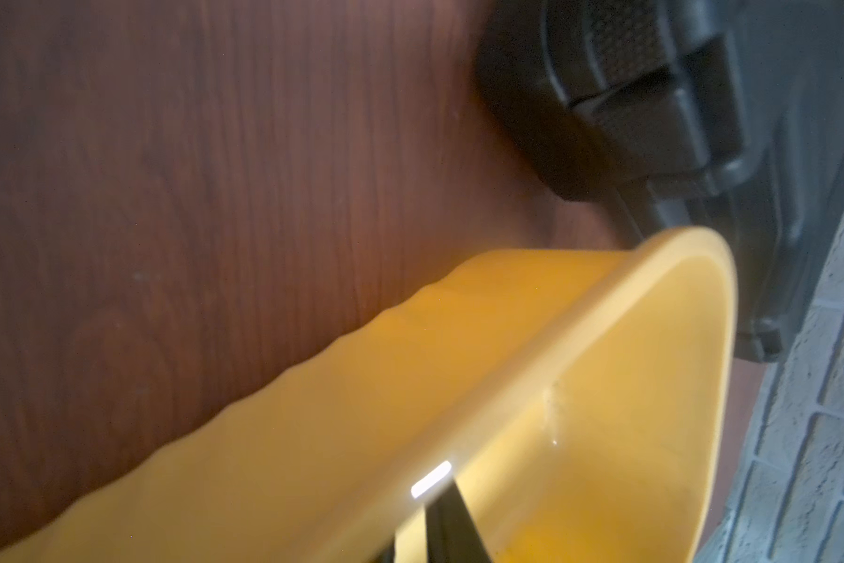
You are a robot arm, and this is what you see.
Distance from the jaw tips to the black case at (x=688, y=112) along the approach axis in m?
0.018 m

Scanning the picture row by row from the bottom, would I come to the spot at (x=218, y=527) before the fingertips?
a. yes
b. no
a. yes

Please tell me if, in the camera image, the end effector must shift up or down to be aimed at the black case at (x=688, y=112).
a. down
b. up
b. up

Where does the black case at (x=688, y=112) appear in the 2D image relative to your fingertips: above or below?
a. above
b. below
a. above

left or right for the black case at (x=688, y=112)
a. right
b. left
a. right

